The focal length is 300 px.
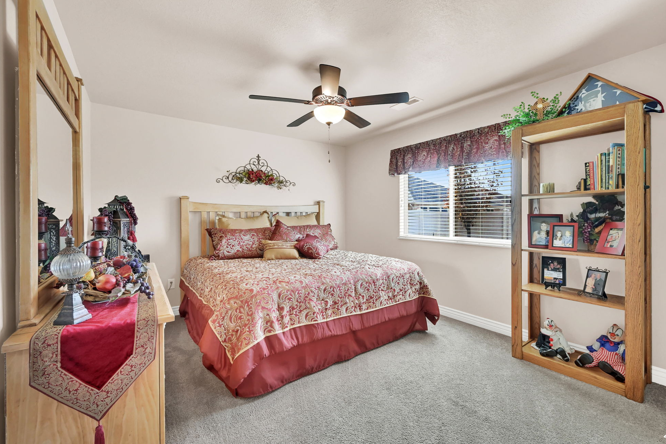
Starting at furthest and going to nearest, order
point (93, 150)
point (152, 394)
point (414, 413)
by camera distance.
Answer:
point (93, 150)
point (414, 413)
point (152, 394)

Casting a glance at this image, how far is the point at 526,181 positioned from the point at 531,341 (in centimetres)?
150

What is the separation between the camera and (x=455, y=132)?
3.47m

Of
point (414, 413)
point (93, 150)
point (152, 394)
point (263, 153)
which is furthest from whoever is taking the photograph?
point (263, 153)

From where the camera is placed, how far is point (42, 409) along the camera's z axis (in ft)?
3.50

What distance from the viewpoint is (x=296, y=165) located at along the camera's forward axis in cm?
469

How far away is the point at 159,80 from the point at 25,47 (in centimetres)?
177

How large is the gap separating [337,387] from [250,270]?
123 centimetres

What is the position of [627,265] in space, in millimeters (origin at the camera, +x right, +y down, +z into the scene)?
(1988, 295, 1989)

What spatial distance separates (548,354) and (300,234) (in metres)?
2.78

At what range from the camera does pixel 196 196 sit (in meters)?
3.88

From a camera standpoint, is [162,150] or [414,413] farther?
[162,150]

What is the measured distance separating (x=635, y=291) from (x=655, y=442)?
86cm

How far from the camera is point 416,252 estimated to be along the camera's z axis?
4.01 meters

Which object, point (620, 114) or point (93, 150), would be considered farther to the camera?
point (93, 150)

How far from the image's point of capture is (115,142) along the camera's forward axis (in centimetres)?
336

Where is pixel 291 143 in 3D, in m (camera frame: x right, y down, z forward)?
(-0.64, -1.23, 4.63)

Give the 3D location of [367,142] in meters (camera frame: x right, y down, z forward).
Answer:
(0.56, -1.30, 4.80)

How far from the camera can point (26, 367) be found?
3.41 feet

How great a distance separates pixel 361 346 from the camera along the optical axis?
8.73ft

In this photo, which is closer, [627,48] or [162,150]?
[627,48]

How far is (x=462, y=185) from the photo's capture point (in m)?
3.50

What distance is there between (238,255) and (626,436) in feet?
11.1
